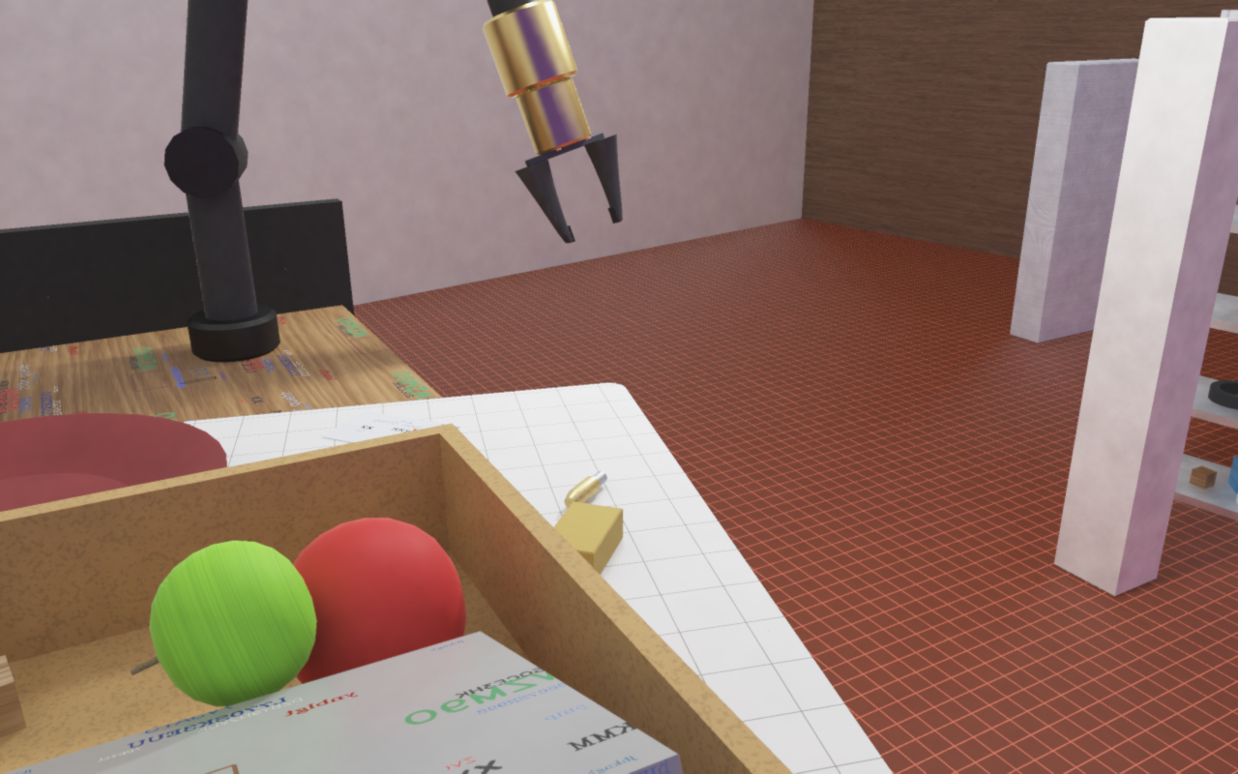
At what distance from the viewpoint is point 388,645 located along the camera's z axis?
38.6cm

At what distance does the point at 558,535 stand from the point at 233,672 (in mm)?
141

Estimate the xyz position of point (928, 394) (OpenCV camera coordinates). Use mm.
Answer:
(794, 19, 2524)

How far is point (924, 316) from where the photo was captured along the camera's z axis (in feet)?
10.395

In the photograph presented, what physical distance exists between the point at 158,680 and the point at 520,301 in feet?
9.739

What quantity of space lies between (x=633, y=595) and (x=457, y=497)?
106mm

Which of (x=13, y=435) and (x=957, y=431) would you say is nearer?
(x=13, y=435)

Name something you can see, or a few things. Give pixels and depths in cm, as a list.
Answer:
- plug [585,489]: 61.0 cm

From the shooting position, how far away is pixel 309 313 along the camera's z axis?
3.346ft

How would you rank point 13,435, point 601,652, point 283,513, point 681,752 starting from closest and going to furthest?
point 681,752, point 601,652, point 283,513, point 13,435

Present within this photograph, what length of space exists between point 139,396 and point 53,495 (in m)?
0.192

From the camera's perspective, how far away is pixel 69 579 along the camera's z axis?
0.463 meters

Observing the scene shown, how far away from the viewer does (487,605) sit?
50.4 centimetres

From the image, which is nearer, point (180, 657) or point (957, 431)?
point (180, 657)

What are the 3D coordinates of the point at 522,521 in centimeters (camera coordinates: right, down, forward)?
(-4.3, 6.0, 43.7)

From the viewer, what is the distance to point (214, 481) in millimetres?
481

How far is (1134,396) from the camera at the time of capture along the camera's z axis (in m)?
1.541

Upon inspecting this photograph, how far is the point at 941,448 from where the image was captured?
2.209m
